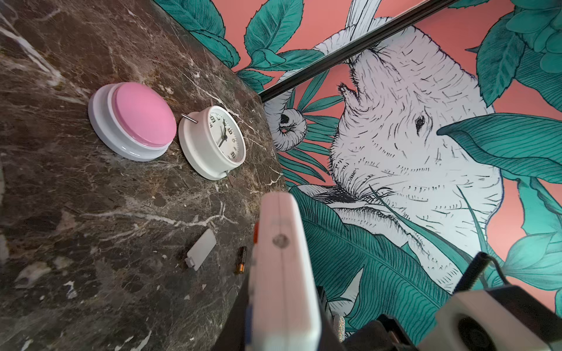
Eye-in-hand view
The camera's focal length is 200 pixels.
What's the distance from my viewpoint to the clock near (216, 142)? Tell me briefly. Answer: About 289 mm.
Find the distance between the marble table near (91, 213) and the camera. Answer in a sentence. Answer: The depth is 175 mm.
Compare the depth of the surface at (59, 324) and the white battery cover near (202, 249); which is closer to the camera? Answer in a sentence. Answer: The surface at (59, 324) is closer to the camera.
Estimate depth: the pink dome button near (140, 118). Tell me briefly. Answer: 212 mm from the camera.
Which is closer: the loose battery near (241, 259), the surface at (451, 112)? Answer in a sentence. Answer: The loose battery near (241, 259) is closest.
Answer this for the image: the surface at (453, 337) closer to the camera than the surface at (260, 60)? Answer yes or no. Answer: yes
